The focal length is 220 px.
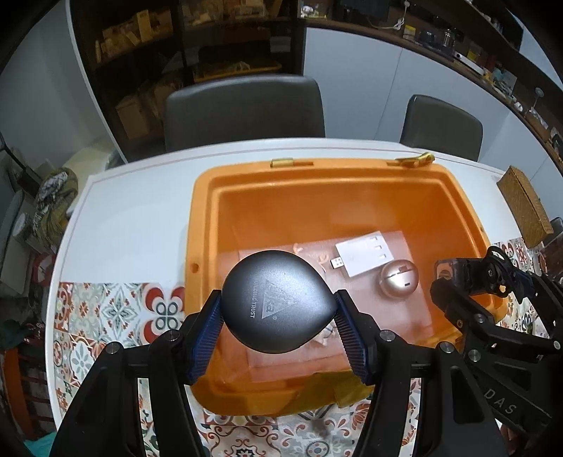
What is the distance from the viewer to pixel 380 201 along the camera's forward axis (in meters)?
0.233

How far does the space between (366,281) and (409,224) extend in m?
0.111

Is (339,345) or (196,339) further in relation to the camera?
(339,345)

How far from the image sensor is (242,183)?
0.190 m

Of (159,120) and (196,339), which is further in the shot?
(159,120)

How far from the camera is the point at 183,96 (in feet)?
1.215

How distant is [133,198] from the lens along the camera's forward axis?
0.357 meters

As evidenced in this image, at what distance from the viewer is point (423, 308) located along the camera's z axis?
25.0 centimetres

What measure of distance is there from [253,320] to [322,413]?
0.218 m

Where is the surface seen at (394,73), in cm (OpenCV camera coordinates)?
(46.6, -66.8, 58.2)

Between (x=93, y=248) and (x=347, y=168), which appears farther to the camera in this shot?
(x=93, y=248)

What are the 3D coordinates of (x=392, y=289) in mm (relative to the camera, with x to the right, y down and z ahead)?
(144, 65, 244)

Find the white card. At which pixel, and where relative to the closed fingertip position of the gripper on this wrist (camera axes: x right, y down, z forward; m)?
[366,253], offset (0.116, -0.016, 0.140)

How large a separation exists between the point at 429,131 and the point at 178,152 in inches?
25.12

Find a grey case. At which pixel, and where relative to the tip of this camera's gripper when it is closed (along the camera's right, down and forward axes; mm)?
(278, 306), offset (0, -5, -36)

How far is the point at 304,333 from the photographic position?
0.304 ft

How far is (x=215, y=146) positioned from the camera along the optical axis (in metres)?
0.422

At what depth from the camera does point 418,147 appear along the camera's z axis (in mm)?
455

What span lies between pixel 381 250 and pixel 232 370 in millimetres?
236
